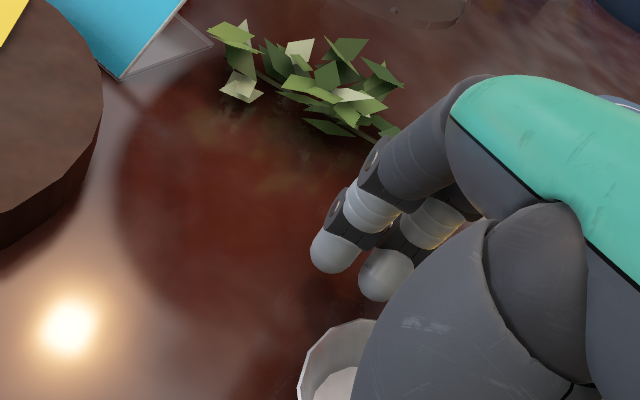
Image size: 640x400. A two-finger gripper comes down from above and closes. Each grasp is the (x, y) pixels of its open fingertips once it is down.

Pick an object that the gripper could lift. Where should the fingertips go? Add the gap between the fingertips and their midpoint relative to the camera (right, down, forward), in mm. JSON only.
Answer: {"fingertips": [[276, 42], [394, 128]], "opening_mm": 88, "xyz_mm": [9, -68, 351]}

